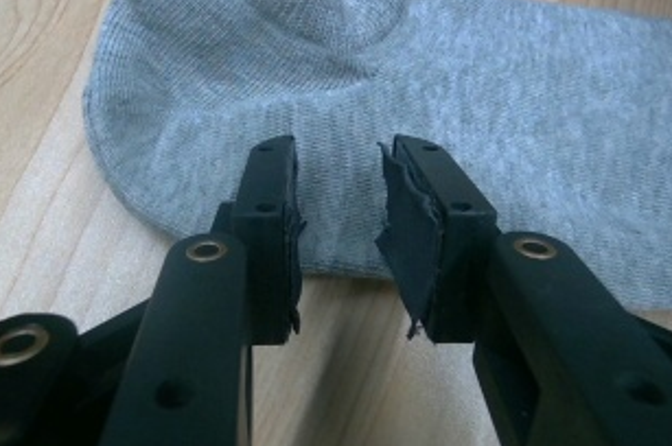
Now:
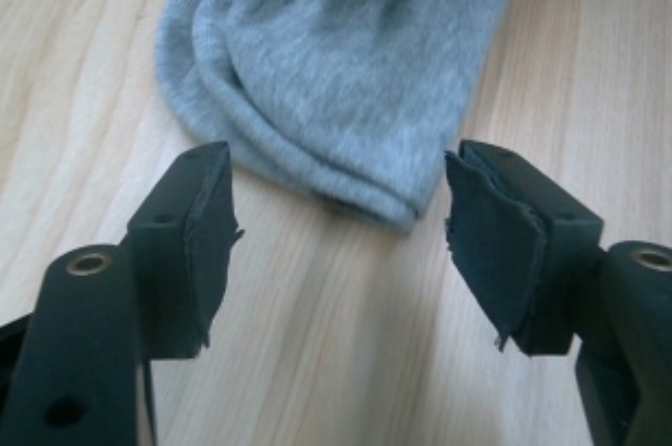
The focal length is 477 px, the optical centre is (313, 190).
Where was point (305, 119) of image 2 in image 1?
moved
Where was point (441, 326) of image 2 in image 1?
hidden
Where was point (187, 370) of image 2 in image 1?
hidden
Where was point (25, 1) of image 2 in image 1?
out of view
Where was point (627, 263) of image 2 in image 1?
on the gripper
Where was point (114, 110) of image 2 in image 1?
out of view
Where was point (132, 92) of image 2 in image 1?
out of view
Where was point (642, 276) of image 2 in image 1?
on the gripper
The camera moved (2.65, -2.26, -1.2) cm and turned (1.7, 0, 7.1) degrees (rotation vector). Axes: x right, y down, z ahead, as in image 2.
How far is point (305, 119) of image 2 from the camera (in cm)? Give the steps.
In image 1: it moved, so can't triangulate
Depth by eye ≈ 13.4 cm
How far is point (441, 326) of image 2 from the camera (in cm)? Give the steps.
In image 1: hidden, so can't triangulate
Depth by eye ≈ 12.2 cm
